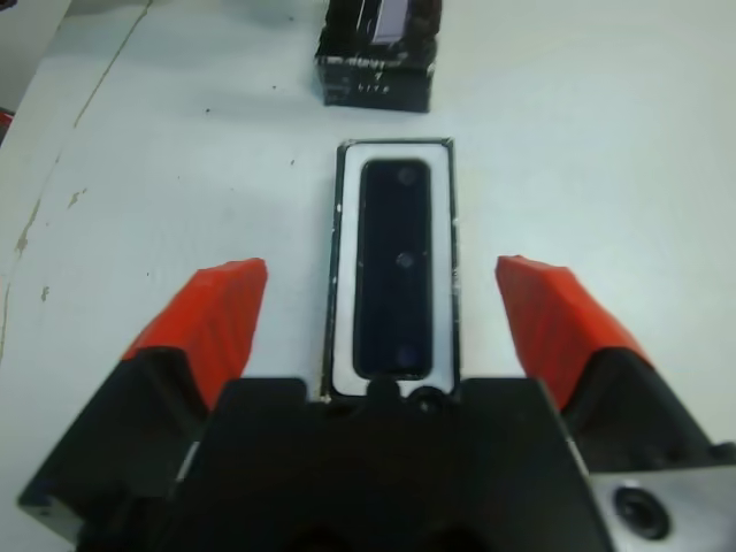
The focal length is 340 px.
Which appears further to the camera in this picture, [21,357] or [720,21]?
[720,21]

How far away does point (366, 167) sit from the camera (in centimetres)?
14.6

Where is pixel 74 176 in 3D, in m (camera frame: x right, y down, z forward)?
(-0.153, -0.061, 0.170)

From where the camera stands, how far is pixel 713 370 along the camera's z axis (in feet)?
0.450

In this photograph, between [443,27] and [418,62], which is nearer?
[418,62]

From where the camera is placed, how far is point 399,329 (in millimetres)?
126

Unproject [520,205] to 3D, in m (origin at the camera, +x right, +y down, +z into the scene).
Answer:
(0.065, -0.043, 0.159)

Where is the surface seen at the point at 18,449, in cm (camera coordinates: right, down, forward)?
(-14.7, 6.2, 13.5)

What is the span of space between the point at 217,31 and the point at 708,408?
303mm

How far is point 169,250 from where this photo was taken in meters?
0.157

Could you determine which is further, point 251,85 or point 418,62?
point 251,85

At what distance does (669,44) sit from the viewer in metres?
0.182

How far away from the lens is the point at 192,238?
15.9 centimetres

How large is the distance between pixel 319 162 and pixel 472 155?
7.4 cm

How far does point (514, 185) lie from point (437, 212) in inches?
1.92

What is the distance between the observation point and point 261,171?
16.7 centimetres

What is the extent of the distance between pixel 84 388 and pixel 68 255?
64 mm

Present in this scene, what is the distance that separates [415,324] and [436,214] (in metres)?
0.047

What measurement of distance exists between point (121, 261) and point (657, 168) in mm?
255

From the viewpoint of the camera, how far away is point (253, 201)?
163 millimetres

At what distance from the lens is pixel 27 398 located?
0.140 meters
